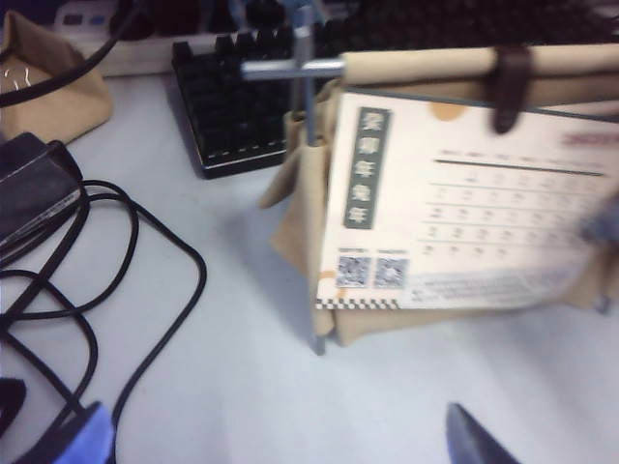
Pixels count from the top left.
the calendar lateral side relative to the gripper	right
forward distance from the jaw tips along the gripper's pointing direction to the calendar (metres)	0.135
